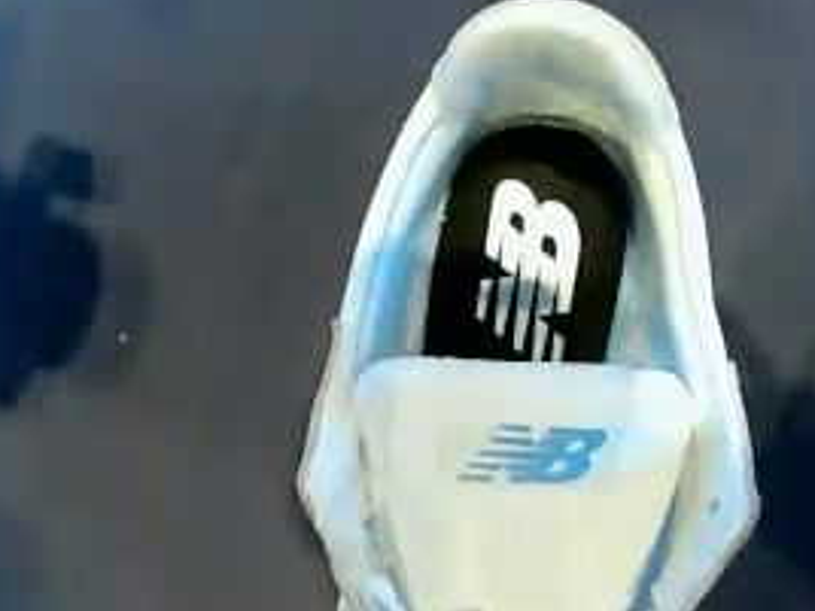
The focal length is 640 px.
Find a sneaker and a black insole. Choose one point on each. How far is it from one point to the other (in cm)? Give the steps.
Sneaker: at (521, 560), depth ≈ 13.6 cm
Black insole: at (533, 269), depth ≈ 19.3 cm
Offset across the image ≈ 7.4 cm
Depth offset = 19.3 - 13.6 = 5.7 cm
Distance = √(offset across the image² + depth offset²) = √(7.4² + 5.7²) = 9.3 cm
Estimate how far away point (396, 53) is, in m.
0.239
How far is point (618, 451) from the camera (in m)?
0.125
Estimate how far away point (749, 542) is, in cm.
23.1
